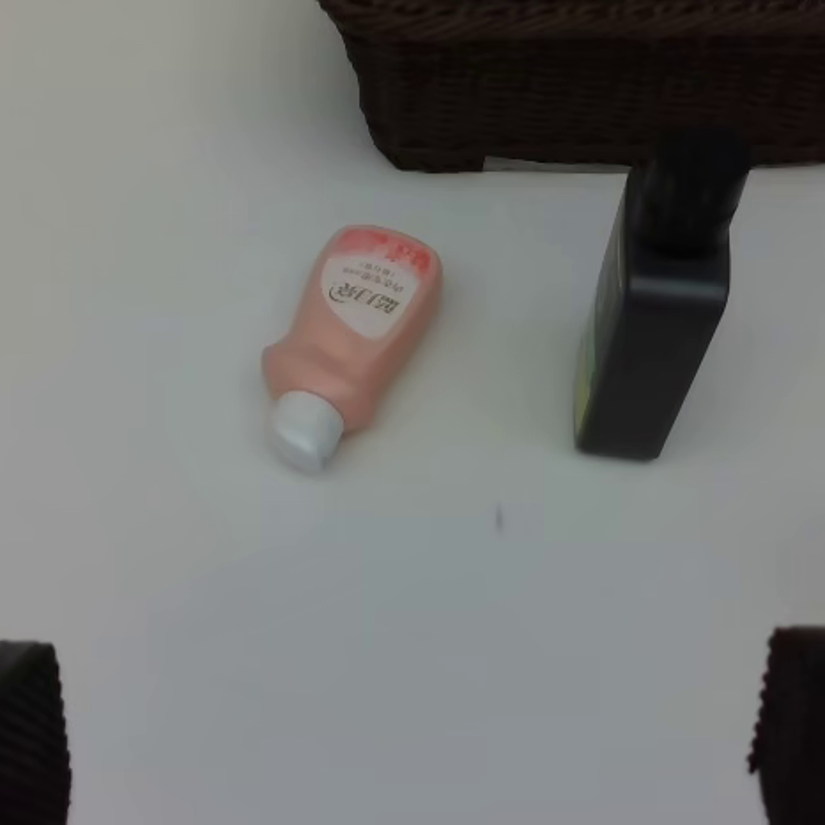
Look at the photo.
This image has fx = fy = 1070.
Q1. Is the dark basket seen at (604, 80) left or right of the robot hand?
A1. Right!

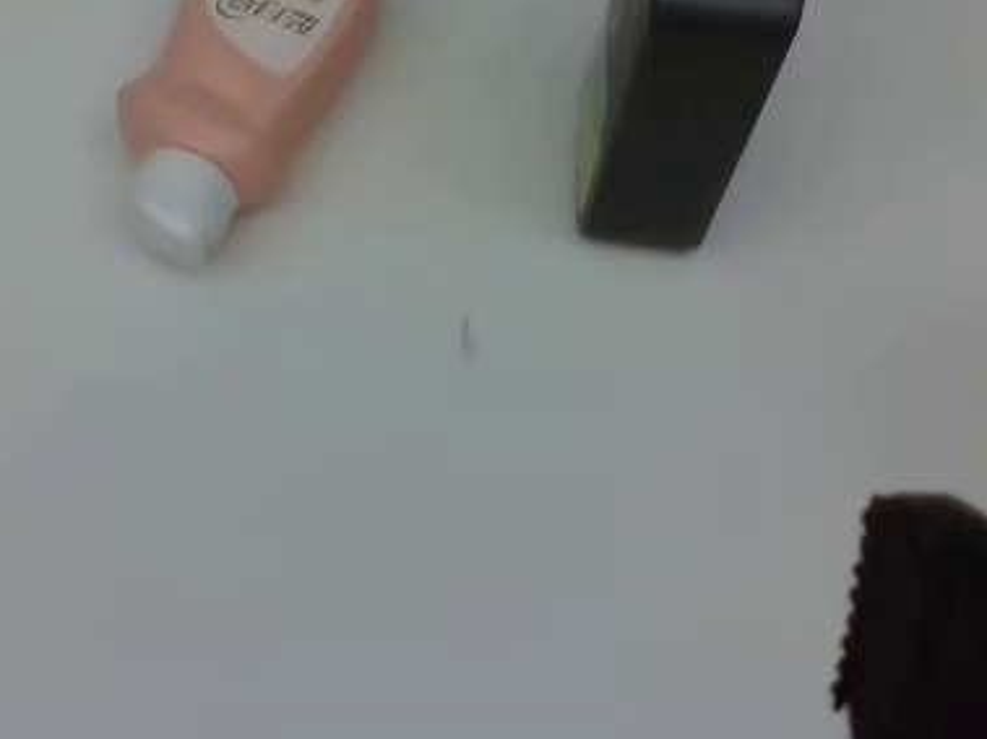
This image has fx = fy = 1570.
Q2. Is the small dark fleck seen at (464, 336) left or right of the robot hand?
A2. Right!

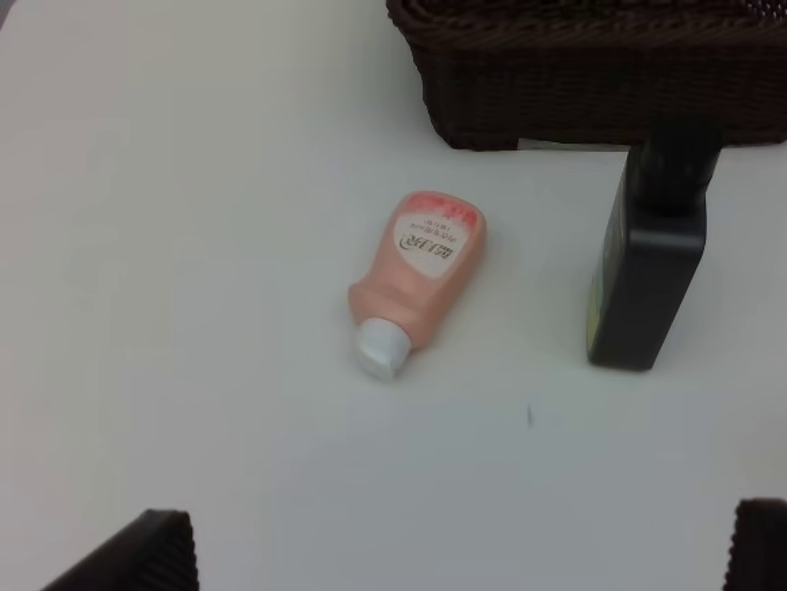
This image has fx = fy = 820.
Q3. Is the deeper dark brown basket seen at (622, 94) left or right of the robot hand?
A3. Right!

